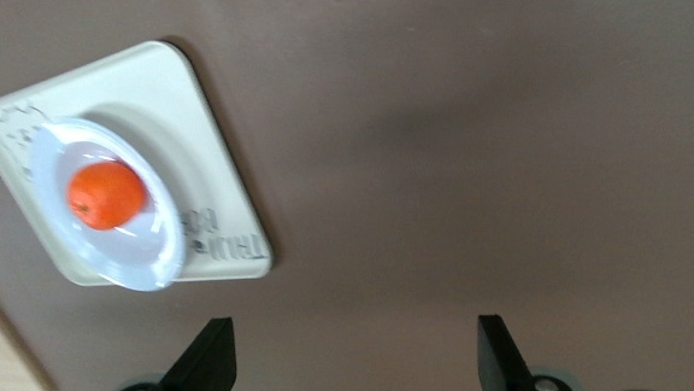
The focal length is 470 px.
<question>Identify whether the orange is left or right of the gripper in the image.</question>
<answer>left</answer>
<question>Along the approach direction, how far is the orange past the fingertips?</question>
<answer>12.8 inches</answer>
